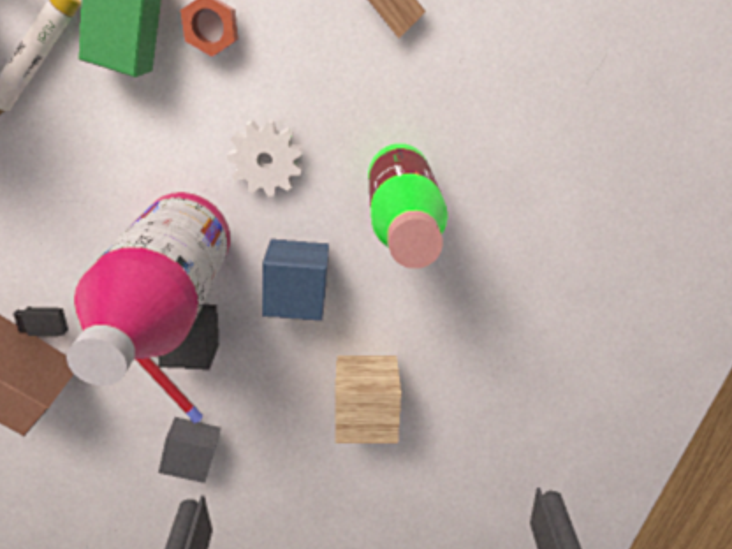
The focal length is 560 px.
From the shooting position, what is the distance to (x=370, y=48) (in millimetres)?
397

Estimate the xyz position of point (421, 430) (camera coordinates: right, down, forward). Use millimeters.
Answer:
(55, 154, 549)

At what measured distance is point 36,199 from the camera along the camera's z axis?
0.441 m

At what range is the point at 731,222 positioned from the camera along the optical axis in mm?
458

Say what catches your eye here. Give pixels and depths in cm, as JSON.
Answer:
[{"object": "block", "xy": [393, 0], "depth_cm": 37.3}, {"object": "gear", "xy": [271, 146], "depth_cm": 41.3}, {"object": "bottle", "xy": [407, 204], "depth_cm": 32.6}, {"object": "cube", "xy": [294, 280], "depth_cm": 42.2}, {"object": "nut", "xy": [192, 25], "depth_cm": 37.7}]

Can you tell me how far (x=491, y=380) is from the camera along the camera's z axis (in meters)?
0.524

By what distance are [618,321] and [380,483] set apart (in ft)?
0.939

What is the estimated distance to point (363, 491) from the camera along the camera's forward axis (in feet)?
1.921

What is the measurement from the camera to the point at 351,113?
41.6 centimetres

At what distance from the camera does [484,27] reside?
1.288 feet

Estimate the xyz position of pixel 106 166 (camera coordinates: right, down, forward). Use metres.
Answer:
(-0.195, -0.081, 0.430)

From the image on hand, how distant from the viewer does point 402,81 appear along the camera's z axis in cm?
40.7
